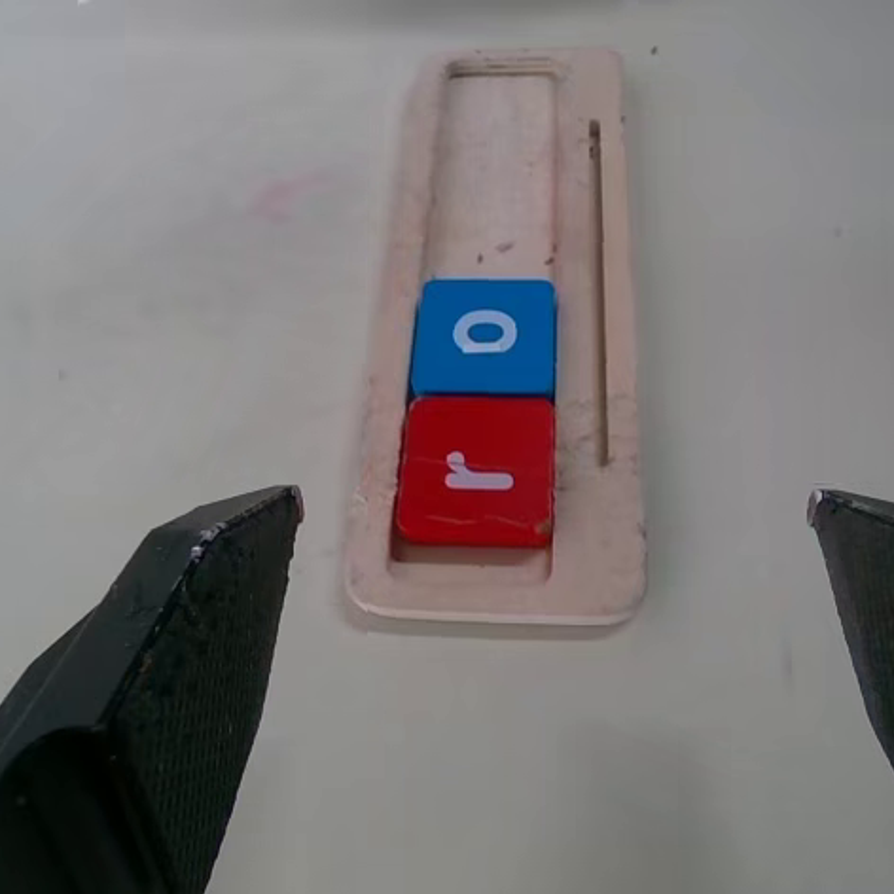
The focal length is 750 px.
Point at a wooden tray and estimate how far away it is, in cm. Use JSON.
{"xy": [512, 180], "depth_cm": 20.0}
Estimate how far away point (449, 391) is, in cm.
16.2
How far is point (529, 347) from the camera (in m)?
0.17
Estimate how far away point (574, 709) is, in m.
0.14
